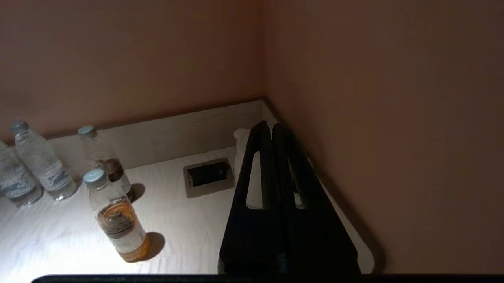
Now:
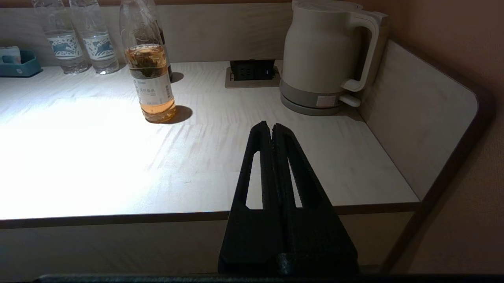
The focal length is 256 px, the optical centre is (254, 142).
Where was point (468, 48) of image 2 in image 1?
[365, 210]
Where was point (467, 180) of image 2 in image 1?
out of view
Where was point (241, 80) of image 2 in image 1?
[199, 185]
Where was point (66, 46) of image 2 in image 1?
[17, 185]
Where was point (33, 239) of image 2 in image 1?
out of view
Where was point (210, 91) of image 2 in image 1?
[174, 205]
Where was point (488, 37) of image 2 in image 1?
[373, 211]
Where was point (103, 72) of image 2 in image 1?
[60, 197]
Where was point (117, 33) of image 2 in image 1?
[69, 158]
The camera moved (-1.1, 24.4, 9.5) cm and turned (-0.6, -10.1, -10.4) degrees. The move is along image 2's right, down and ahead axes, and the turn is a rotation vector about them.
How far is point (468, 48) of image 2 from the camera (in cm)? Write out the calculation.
In image 1: (365, 210)
Lens distortion: small
Without the rotation = (365, 210) rotated by (0.6, 10.1, 10.4) degrees = (407, 238)
Disparity in y = 238 - 48 = 190 px
Pixels from centre = 238 - 142 = 96 px
Depth = (focal length · move down - pixels from centre · move ahead) / disparity = (256 · 24.4 - 96 · 9.5) / 190 = (6246.4 - 912) / 190 = 5334.4 / 190 = 28.1 cm
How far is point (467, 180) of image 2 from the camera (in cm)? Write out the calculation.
In image 1: out of view, so can't triangulate
Depth ≈ 28.7 cm
